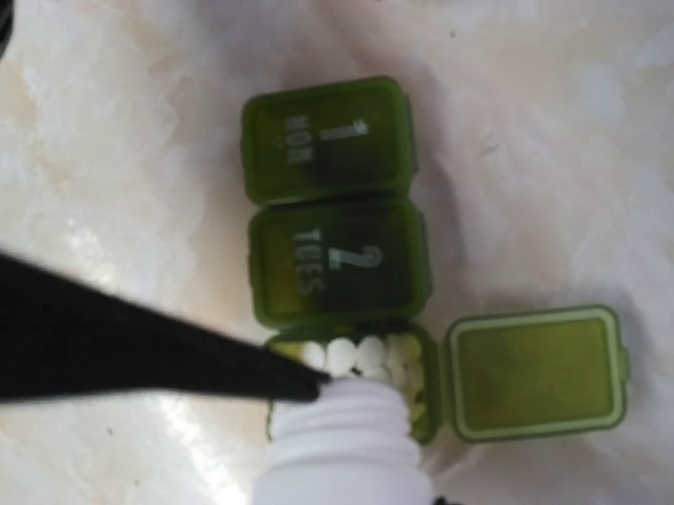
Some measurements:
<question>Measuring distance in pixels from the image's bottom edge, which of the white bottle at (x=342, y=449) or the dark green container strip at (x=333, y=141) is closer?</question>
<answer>the white bottle</answer>
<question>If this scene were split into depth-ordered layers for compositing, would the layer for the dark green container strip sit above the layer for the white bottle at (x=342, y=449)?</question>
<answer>no</answer>
